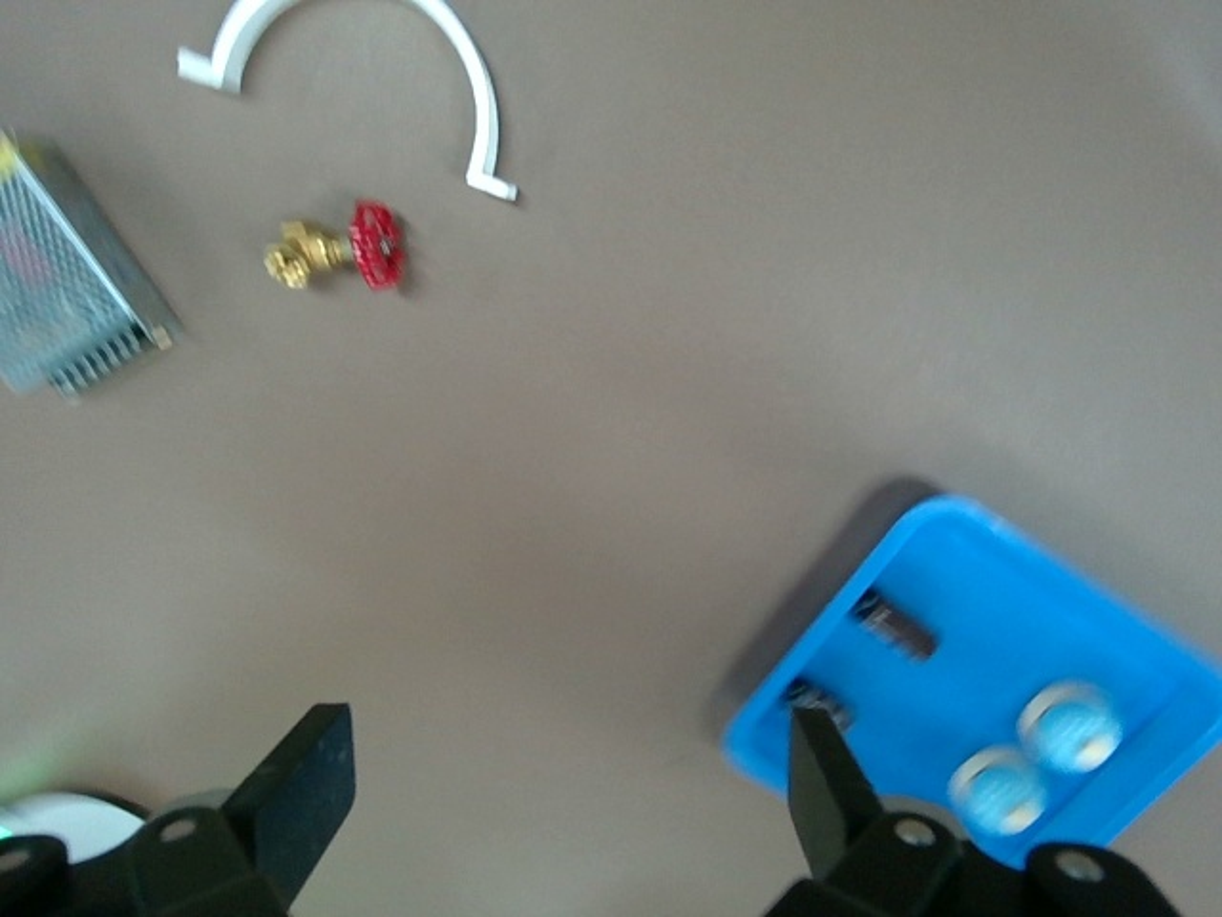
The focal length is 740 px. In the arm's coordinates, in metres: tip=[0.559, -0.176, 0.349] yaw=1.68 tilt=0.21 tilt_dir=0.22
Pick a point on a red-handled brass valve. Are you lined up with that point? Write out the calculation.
Red-handled brass valve: pixel (308, 249)
Going straight down, the gripper lands at: (588, 407)
Gap right in the picture ≈ -0.165 m
Gap up in the picture ≈ 0.109 m
Picture right, in the arm's axes = (cos(yaw), sin(yaw)) = (cos(1.68), sin(1.68)) = (-0.109, 0.994)
Picture up, in the arm's axes = (-sin(yaw), cos(yaw)) = (-0.994, -0.109)
Move = gap right * picture right + gap up * picture up = -0.165 * (-0.109, 0.994) + 0.109 * (-0.994, -0.109) = (-0.090, -0.176) m
New position = tip + move = (0.559, -0.176) + (-0.090, -0.176) = (0.469, -0.352) m
Length of the move = sqrt((-0.090)^2 + (-0.176)^2) = 0.198 m
Lined up (within 0.02 m)? 0.198 >= 0.02, so no
